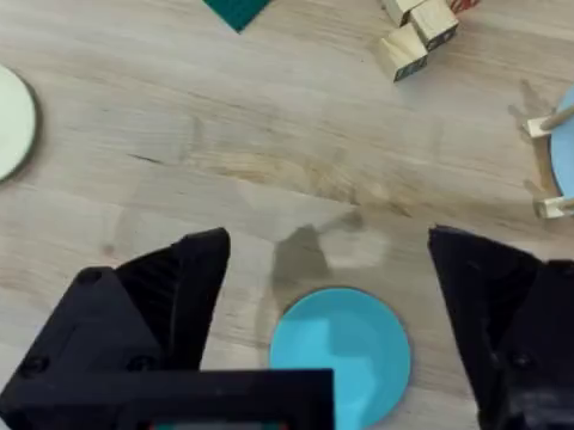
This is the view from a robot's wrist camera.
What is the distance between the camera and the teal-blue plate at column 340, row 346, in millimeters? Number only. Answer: 359
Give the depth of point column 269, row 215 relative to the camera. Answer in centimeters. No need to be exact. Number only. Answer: 38
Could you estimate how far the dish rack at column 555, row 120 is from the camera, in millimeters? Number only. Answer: 320
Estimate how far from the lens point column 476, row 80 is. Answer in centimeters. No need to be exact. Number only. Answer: 36
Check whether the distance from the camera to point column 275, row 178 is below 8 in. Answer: No
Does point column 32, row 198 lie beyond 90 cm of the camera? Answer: No
